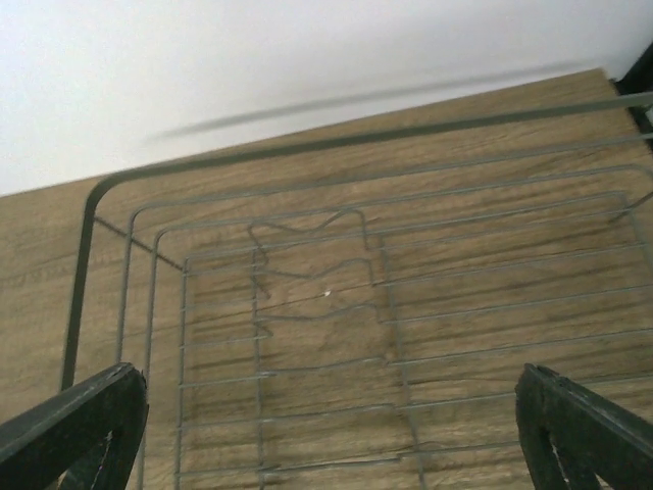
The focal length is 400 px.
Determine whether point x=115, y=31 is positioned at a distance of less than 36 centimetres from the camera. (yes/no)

Yes

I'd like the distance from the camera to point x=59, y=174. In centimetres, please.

Maybe 39.2 centimetres.

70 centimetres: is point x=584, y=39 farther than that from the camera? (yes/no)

No

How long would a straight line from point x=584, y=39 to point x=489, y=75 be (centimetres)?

Somewhere around 8.1 centimetres.

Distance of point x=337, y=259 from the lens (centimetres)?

Point x=337, y=259 sits about 34.2 centimetres away.

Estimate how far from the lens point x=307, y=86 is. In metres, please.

Looks like 0.342 metres.

